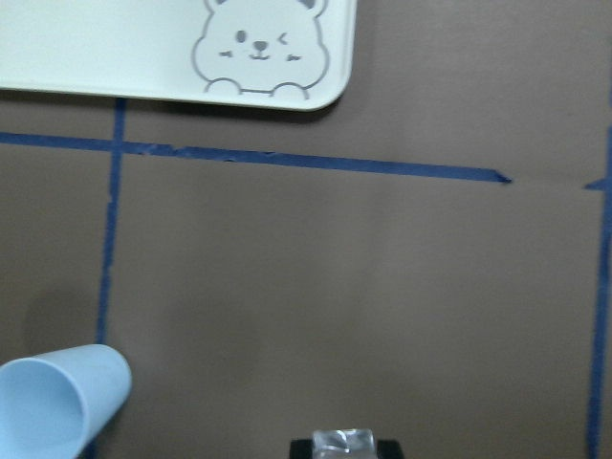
Q1. What is the distance between the camera and the surface at x=512, y=285? Tell me briefly.
A1. It's 34.2 cm away.

Q2. Is the surface at x=194, y=222 less than 80 cm from the camera? Write 1 for yes and 0 for no.
A2. 1

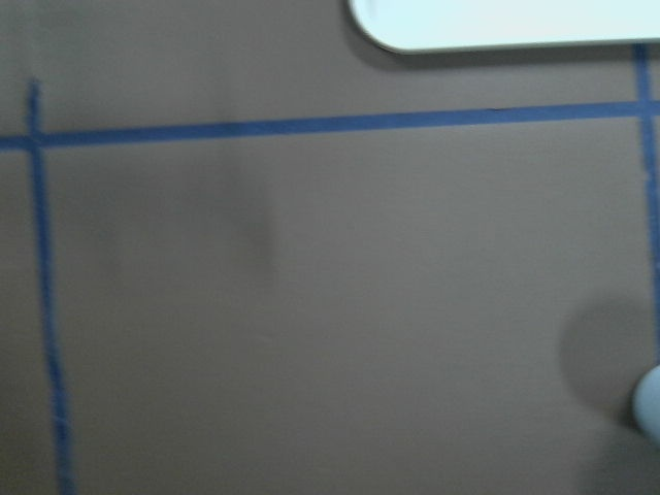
Q3. What is the distance between the camera and the surface at x=618, y=122? Tell me briefly.
A3. It's 31.3 cm away.

Q4. Is the surface at x=589, y=167 less than 76 cm from the camera? Write 1 for yes and 0 for no.
A4. 1

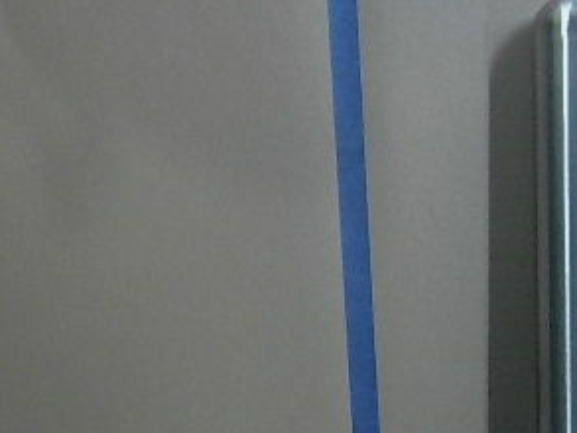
Q5. What is the distance between the camera and the surface at x=215, y=343? Tell me briefly.
A5. It's 32.1 cm away.

Q6. Is the surface at x=42, y=87 less than 17 cm from the camera? Write 1 for yes and 0 for no.
A6. 0

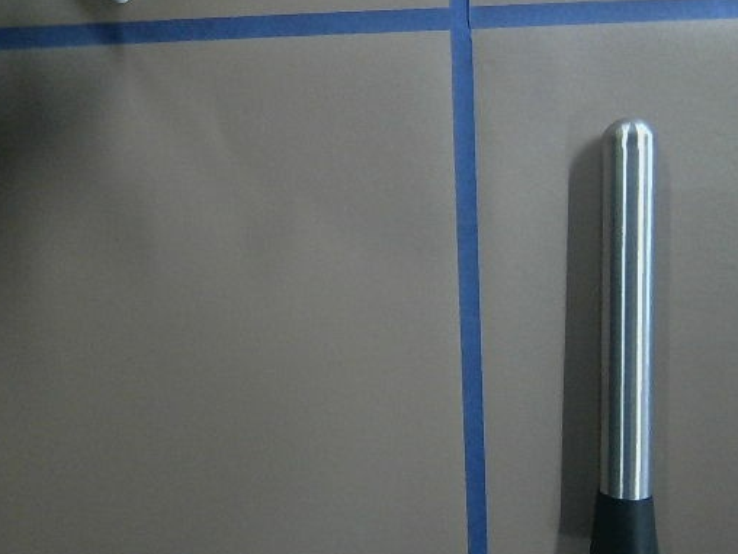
Q7. What is the distance between the camera and the surface at x=45, y=149? Tell me briefly.
A7. It's 32.3 cm away.

Q8. Is the surface at x=359, y=308 less than 20 cm from the camera? Write 1 for yes and 0 for no.
A8. 0

